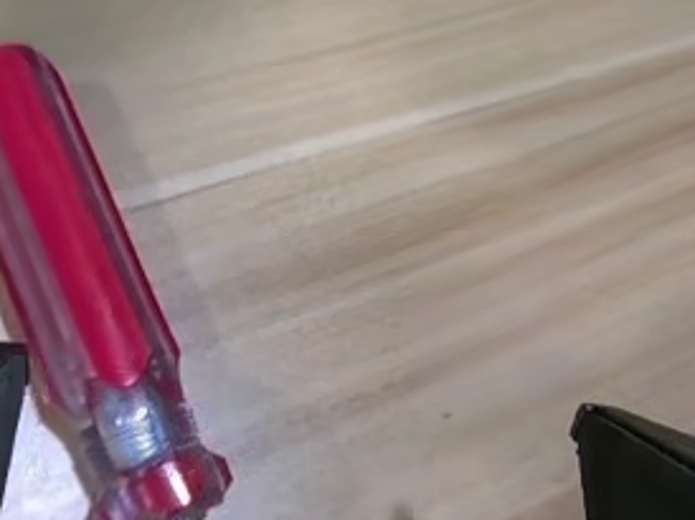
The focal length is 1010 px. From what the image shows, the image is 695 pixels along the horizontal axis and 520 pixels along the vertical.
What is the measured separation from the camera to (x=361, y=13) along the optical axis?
0.697ft

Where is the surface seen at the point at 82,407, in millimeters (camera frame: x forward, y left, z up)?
(154, 42, -23)

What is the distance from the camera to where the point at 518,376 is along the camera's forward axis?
190mm

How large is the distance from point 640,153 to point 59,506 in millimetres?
135

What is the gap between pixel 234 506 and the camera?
16.9 centimetres

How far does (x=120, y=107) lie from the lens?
193 millimetres

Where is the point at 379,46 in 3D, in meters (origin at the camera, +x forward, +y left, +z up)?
(0.210, -0.006, 0.043)

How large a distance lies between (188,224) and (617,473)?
0.10 metres

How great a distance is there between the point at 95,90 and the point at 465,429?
0.10m

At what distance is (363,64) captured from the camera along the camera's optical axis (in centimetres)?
20.8

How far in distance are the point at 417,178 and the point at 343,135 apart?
0.02 metres

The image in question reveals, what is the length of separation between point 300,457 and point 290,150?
0.06 meters

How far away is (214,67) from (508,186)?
6.3 centimetres

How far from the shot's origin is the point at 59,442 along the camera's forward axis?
0.546 ft

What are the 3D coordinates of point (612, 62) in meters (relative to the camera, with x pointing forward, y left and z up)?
(0.221, -0.055, 0.041)

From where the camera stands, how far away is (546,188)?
206 mm

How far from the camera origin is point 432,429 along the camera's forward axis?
0.18 meters

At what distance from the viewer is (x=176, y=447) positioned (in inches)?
6.02
